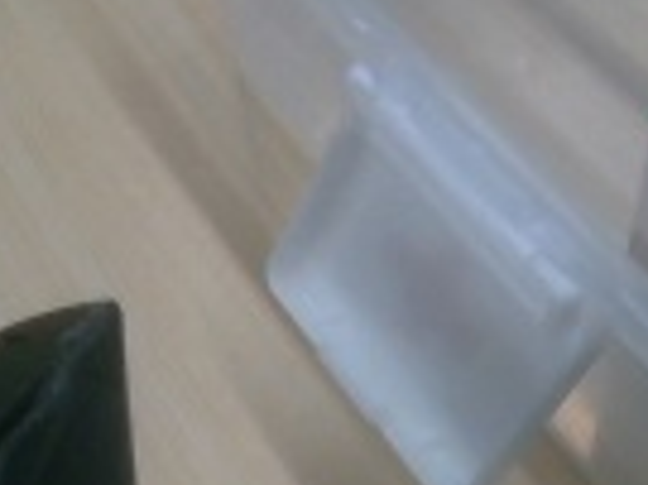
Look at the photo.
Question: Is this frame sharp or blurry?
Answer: It's blurry, with soft edges and little fine detail.

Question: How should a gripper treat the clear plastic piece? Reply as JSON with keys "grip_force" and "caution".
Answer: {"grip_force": "light", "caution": "thin plastic may flex or crack, so avoid squeezing or prying hard"}

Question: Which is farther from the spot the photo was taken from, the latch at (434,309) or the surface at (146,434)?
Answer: the surface at (146,434)

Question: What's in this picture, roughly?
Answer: A blurry close-up of a translucent plastic flap attached to a clear plastic edge, over a light wood-look surface, with a dark pointed shape at the lower left.

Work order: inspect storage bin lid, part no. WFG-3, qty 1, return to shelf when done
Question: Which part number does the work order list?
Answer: WFG-3

